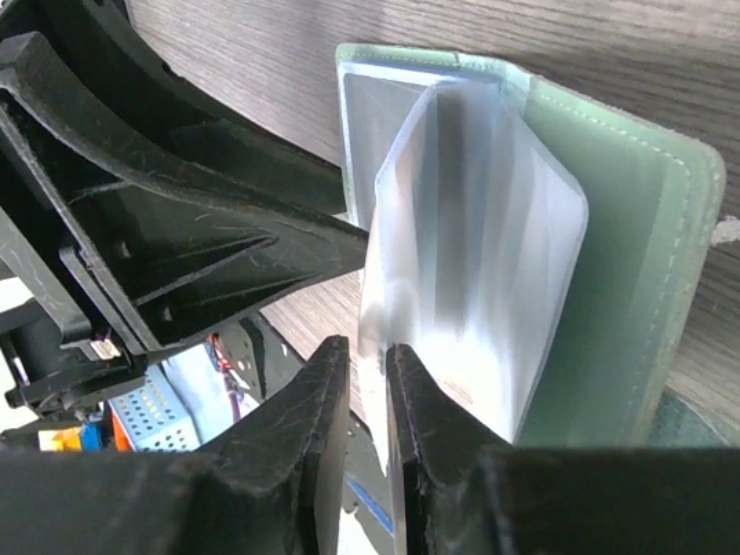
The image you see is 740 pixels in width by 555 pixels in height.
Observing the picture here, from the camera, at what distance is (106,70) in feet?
0.618

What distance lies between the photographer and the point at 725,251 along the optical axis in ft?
0.400

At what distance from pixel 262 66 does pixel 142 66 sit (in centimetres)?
8.1

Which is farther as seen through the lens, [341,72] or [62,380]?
[62,380]

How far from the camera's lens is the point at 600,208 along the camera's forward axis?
14.1 centimetres

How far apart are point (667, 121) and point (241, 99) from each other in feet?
0.722

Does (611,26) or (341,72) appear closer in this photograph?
(611,26)

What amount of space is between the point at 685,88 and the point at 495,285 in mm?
72

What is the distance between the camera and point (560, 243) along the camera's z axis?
0.482ft

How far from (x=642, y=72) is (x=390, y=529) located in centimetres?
29.6

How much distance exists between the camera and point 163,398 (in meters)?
0.847

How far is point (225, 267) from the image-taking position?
195 millimetres

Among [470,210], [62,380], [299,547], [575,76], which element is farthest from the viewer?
[62,380]

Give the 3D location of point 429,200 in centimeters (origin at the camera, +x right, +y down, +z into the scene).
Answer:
(1.7, -2.2, 17.1)

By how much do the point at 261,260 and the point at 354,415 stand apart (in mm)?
166

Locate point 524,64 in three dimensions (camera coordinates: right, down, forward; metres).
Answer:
(0.038, -0.053, 0.147)

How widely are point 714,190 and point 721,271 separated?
18mm

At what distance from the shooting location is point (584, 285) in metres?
0.153

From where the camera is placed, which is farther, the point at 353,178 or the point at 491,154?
the point at 353,178

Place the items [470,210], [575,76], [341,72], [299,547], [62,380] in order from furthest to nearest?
[62,380], [341,72], [470,210], [575,76], [299,547]

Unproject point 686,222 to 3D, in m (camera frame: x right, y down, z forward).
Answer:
(0.068, -0.012, 0.127)

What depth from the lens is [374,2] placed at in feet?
0.608

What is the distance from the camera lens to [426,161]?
166 mm
